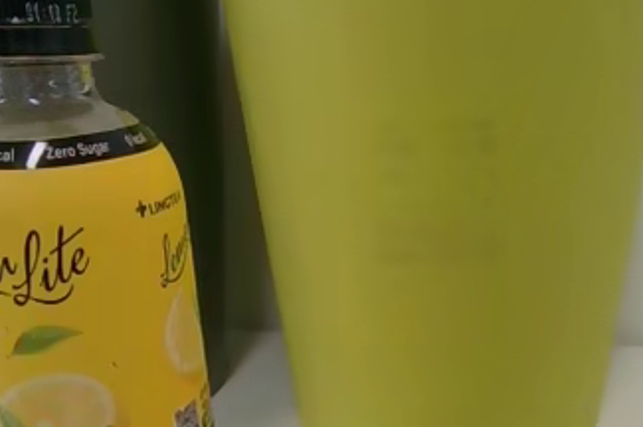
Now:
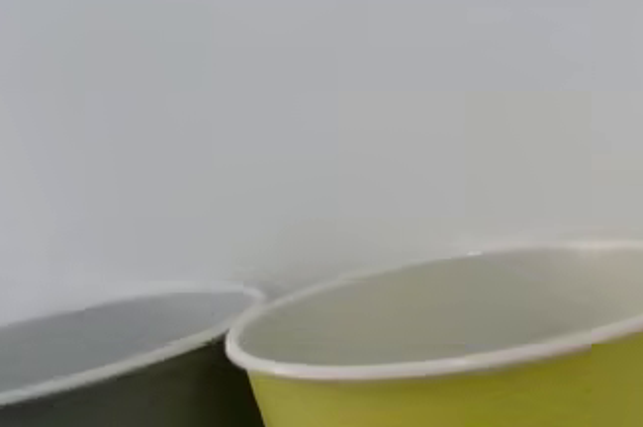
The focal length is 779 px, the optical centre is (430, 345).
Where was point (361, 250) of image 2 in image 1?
out of view
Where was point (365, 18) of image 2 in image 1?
out of view
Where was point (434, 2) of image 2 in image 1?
out of view
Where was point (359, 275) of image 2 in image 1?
out of view
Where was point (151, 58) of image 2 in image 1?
out of view
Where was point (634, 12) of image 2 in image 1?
out of view
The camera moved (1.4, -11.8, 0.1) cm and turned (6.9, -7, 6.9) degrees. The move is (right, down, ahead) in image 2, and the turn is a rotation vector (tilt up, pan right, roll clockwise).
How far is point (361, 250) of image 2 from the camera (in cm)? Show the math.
Same point in image 1: out of view, so can't triangulate
Depth ~ 43.2 cm
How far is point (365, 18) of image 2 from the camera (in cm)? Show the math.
Same point in image 1: out of view, so can't triangulate
Depth ~ 39.0 cm
